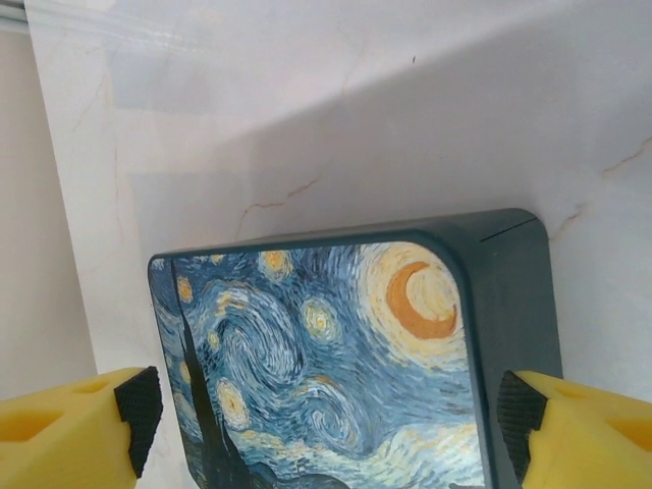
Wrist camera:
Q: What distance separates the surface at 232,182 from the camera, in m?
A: 0.271 m
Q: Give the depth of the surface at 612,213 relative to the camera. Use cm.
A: 13.2 cm
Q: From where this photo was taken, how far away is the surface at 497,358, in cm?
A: 9.9 cm
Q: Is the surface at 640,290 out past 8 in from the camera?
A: No
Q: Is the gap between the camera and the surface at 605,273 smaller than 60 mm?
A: No
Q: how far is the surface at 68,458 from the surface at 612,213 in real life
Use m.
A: 0.159 m
